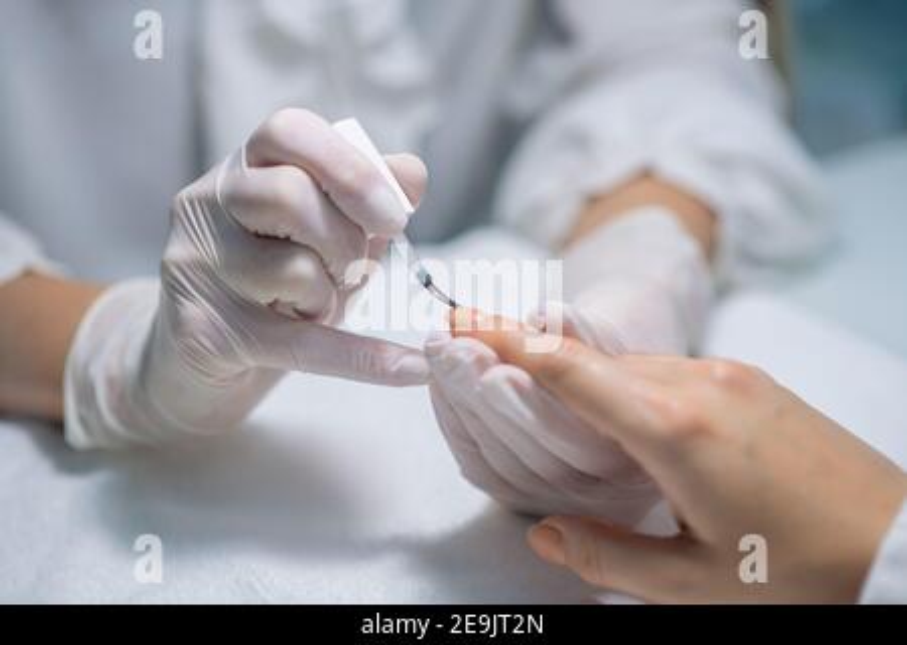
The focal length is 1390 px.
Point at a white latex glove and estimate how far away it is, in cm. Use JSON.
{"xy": [242, 293], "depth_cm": 49.2}
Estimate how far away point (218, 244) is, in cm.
48.6
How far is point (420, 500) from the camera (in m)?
0.53
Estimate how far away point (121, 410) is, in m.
0.54
